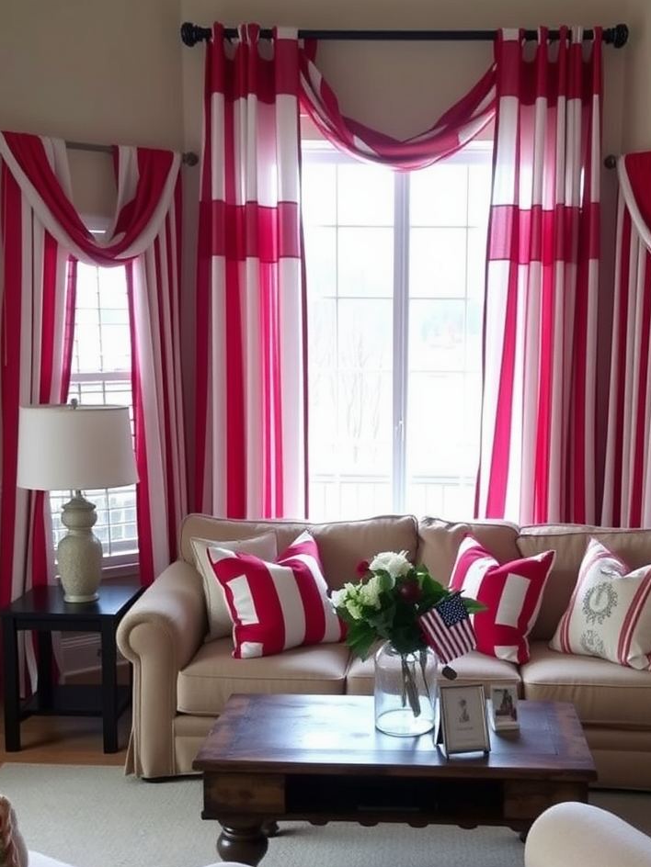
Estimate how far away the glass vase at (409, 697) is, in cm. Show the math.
Edge pixels: (391, 646), (391, 737)
True size ≈ 26.0 cm
Size in pixels = 737 − 646 = 91 px
Focal length ≈ 1100 px
Depth = focal length × true size ÷ size in pixels = 1100 × 26.0 ÷ 91 = 314.3 cm
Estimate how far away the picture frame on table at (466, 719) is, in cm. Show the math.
Edge pixels: (462, 682), (462, 756)
True size ≈ 20.0 cm
Size in pixels = 756 − 682 = 74 px
Depth = focal length × true size ÷ size in pixels = 1100 × 20.0 ÷ 74 = 297.3 cm
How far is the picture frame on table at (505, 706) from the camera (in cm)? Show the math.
Edge pixels: (502, 685), (505, 734)
True size ≈ 14.4 cm
Size in pixels = √((505 − 502)² + (734 − 685)²) = 49 px
Depth = focal length × true size ÷ size in pixels = 1100 × 14.4 ÷ 49 = 323.3 cm
